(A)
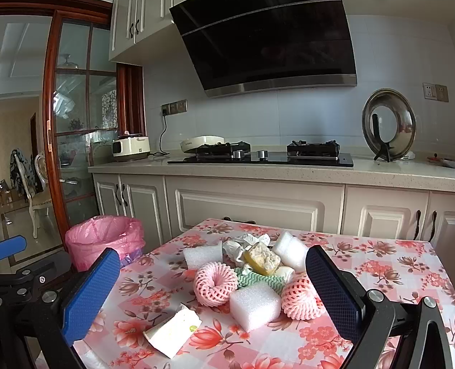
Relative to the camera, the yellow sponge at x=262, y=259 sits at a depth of 41.8cm.
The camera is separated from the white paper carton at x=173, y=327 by 27.8cm.
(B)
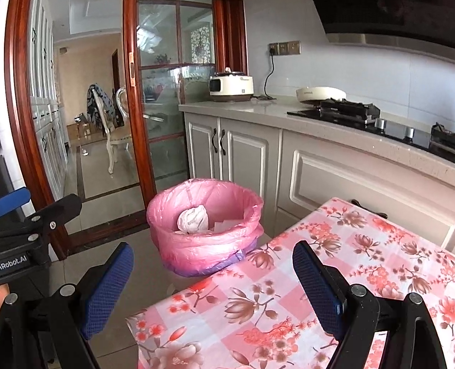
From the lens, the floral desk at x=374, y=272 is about 34.3cm away.
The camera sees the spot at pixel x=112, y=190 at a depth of 202.8cm.
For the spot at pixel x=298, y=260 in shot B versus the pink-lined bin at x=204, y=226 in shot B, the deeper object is the pink-lined bin at x=204, y=226 in shot B.
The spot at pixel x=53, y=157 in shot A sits 116.3cm from the camera.
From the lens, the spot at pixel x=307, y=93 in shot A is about 110.0cm away.
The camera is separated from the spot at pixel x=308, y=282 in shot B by 9.8cm.
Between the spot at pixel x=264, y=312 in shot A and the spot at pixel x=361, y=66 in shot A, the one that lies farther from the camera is the spot at pixel x=361, y=66 in shot A.
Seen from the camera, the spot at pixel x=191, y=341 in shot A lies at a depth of 28.7cm.
